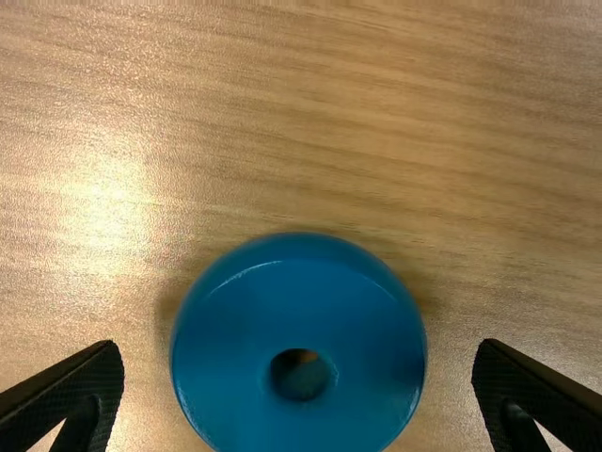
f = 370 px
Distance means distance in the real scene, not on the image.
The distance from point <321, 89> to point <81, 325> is 0.100 m.
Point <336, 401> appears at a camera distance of 0.095 m.
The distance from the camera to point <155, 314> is 0.111 m.
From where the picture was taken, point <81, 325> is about 0.112 m away.
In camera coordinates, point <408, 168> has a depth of 0.100 m.
